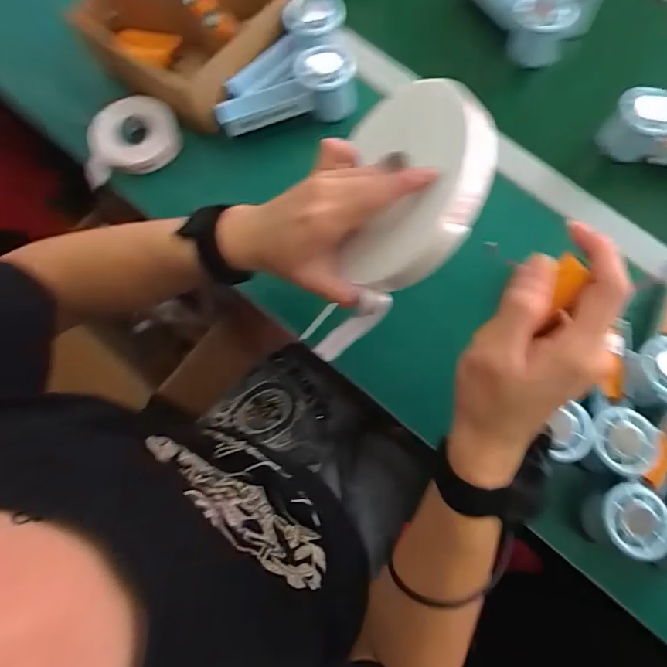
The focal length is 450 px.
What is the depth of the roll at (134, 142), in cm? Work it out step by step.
Opposite edges: (86, 142), (183, 142)
Real span ~ 11.4 cm
Span in pixels = 183 - 86 = 97 px
Distance = focal length * real span / span in pixels = 450 * 11.4 / 97 = 52.9 cm
